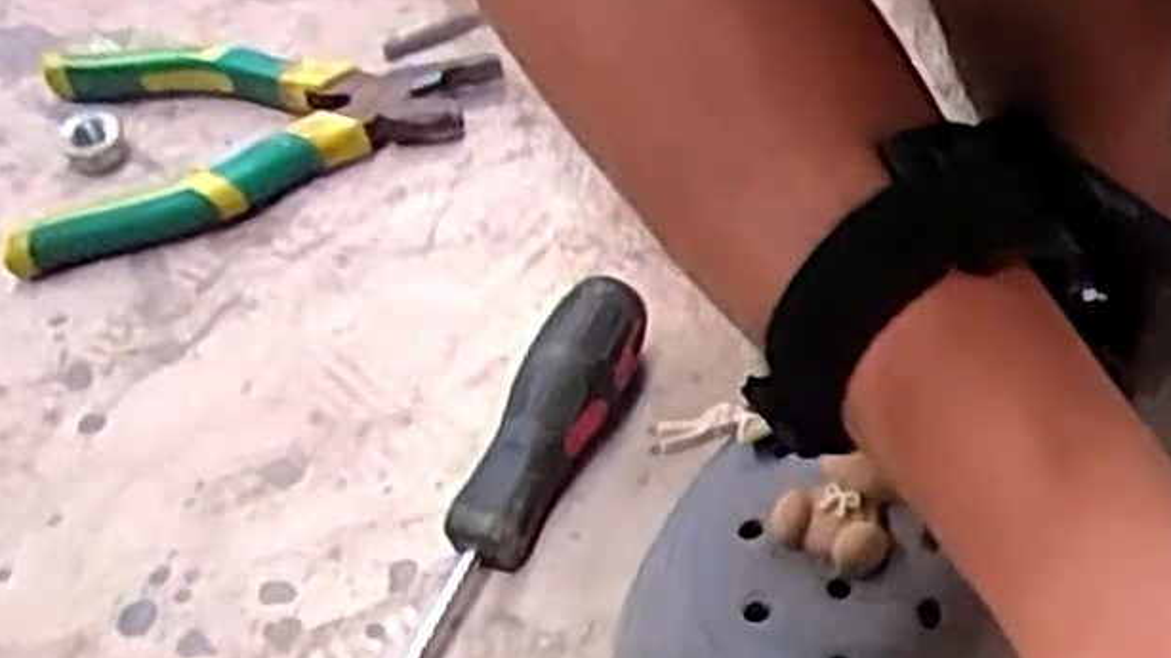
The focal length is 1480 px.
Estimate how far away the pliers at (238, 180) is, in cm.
61.7
